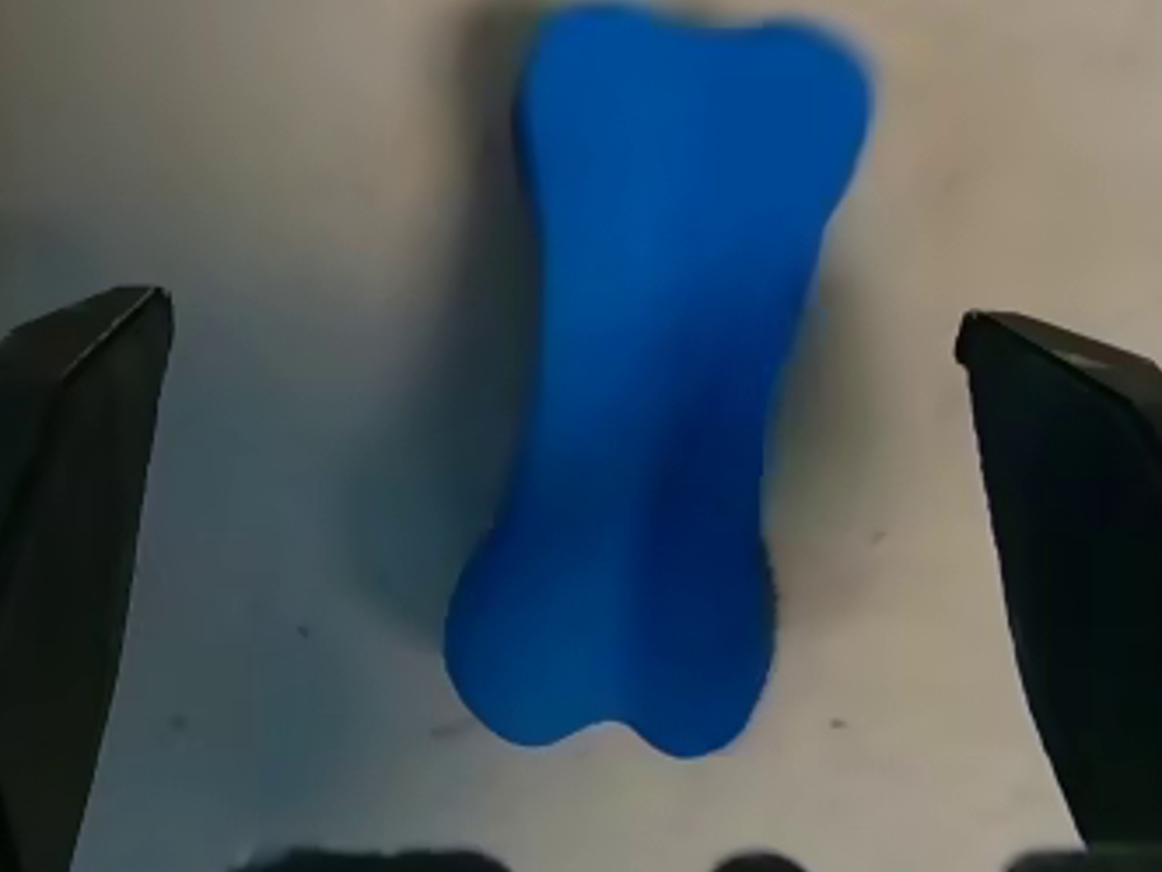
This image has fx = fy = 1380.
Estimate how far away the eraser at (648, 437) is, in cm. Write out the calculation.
True size ≈ 6.7 cm
Opposite edges: (608, 724), (706, 24)
Size in the image = sqrt((706 - 608)^2 + (724 - 24)^2) = 707 px
Distance = focal length * true size / size in the image = 1380 * 6.7 / 707 = 13.1 cm
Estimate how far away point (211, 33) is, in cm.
14.7
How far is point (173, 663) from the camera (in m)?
0.143
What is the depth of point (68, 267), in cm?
14.7
